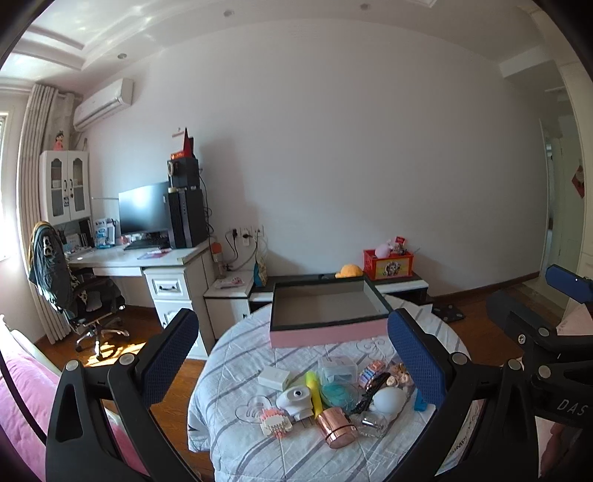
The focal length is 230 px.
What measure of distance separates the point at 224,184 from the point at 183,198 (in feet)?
1.283

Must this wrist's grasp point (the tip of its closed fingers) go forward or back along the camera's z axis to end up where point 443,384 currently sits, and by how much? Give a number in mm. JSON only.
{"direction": "back", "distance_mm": 75}

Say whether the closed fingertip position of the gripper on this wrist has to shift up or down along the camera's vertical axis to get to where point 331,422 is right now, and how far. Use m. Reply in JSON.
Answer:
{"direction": "down", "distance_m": 0.205}

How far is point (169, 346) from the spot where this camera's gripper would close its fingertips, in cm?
7.3

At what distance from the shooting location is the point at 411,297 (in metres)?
1.364

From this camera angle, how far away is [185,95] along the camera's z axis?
1.435 m

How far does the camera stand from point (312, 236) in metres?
1.656

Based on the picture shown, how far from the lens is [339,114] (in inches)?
57.41

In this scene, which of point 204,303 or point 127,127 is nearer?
point 204,303

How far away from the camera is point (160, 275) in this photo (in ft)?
3.821

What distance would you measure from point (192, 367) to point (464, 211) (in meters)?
2.442

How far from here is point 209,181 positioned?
1.587 metres

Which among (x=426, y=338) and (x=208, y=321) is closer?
(x=426, y=338)

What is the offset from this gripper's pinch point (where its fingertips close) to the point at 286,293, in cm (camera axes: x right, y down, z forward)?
(-1.3, 11.5, 55.2)

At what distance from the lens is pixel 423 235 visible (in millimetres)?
1627

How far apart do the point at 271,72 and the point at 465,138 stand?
5.695 feet

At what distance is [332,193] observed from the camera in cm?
158.5

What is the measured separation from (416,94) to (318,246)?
1.522 m

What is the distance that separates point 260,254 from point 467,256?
1859mm

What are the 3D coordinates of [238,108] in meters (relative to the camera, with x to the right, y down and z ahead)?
(-0.391, -1.018, 1.464)

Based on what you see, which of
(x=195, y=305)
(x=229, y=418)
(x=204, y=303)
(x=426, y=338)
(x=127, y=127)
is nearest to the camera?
(x=426, y=338)

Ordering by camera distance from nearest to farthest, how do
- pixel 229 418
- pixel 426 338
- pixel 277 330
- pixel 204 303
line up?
pixel 426 338
pixel 229 418
pixel 277 330
pixel 204 303

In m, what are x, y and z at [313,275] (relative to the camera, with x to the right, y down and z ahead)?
(0.166, 0.231, 1.664)

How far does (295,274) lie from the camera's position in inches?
67.75

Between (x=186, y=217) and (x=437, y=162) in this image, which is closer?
(x=186, y=217)

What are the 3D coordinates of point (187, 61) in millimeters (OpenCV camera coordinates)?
(-901, -1582, 1352)

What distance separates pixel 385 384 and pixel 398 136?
5.602ft
